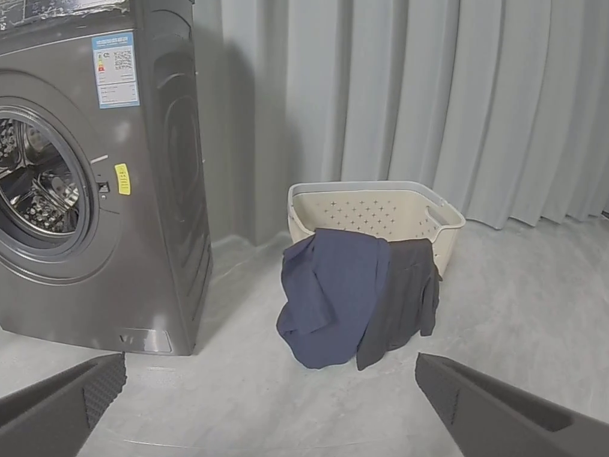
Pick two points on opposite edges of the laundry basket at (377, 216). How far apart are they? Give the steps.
True size ≈ 40.6 cm
Edge pixels: (288, 198), (457, 234)
Size in the image = √((457 - 288)² + (234 - 198)²) = 173 px
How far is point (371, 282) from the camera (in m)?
0.575
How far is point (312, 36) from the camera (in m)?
0.892
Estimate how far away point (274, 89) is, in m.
0.968
